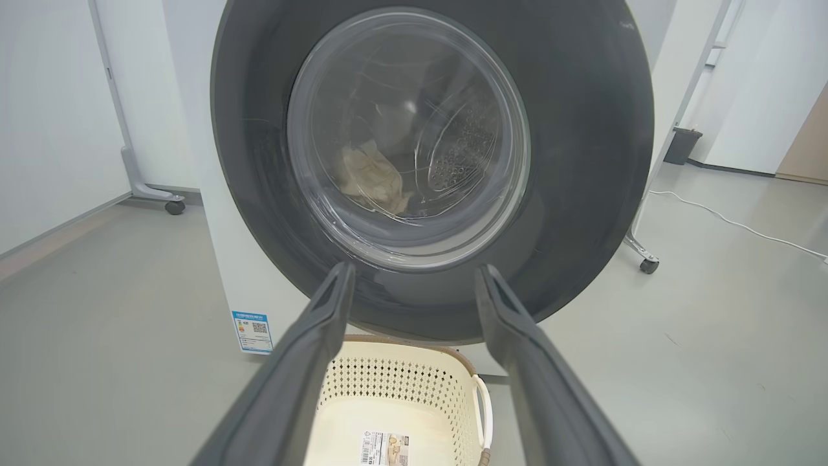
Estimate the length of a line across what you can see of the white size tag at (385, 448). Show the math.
True size ≈ 7.7 cm
Opposite edges: (361, 448), (408, 448)
Size in pixels = 408 - 361 = 47 px
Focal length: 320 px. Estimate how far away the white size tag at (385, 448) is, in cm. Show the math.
Depth = focal length × true size / size in pixels = 320 × 7.7 / 47 = 52.4 cm
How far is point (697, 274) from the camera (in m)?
1.137
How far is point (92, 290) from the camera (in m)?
0.802
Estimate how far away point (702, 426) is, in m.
0.603
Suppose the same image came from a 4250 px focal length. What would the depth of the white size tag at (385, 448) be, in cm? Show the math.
Depth = focal length × true size / size in pixels = 4250 × 7.7 / 47 = 696.3 cm
